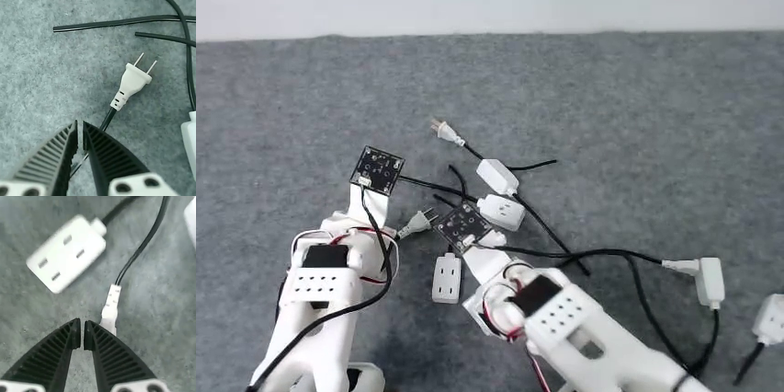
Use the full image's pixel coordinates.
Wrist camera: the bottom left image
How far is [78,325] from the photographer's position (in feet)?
0.401

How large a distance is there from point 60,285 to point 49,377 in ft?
0.197

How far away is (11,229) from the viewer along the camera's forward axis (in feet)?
0.460

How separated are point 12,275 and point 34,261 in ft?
0.101

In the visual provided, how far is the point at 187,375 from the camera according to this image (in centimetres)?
15.1

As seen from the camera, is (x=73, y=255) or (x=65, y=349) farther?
(x=73, y=255)

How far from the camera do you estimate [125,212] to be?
14.0 cm

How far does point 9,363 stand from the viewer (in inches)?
5.86

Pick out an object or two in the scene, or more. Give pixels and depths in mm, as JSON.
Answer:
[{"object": "white socket", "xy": [65, 252], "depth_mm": 123}]

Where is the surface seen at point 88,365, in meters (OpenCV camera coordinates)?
(-0.007, 0.056, 0.149)

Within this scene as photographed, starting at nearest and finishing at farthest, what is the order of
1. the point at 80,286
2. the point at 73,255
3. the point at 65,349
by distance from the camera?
the point at 65,349, the point at 73,255, the point at 80,286

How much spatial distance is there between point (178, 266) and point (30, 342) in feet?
0.415

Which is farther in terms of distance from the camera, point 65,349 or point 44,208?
point 44,208

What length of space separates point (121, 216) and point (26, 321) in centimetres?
10.6

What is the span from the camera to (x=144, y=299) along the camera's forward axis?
0.145 metres

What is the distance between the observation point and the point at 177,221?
0.141 meters

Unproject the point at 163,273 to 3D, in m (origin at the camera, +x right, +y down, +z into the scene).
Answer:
(0.050, -0.015, 0.144)

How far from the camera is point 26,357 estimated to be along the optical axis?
3.49 inches
